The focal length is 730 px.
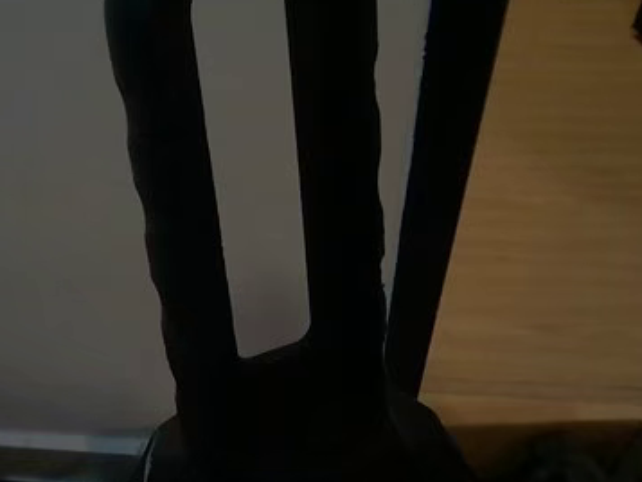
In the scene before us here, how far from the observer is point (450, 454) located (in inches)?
2.95

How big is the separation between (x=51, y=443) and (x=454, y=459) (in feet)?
2.37

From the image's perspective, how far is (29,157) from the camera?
0.43m

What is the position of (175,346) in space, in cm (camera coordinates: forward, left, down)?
(7.0, 1.4, 1.0)

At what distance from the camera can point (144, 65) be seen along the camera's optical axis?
6.2cm

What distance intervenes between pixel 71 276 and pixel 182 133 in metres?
0.48

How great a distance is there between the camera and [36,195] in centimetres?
44.9

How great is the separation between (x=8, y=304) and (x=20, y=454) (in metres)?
0.27

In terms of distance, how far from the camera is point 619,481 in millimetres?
639

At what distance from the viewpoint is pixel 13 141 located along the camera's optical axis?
16.40 inches

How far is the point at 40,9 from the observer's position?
1.163ft

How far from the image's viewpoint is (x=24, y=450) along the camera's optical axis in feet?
2.34

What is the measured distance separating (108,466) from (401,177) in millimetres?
487

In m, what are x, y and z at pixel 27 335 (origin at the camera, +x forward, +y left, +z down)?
(0.570, 0.241, 0.077)

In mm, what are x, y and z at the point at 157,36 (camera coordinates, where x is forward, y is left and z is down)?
(61, 14, -17)

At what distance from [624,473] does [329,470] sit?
2.149 ft

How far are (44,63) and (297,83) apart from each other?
351 millimetres

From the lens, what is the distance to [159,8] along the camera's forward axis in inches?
2.38
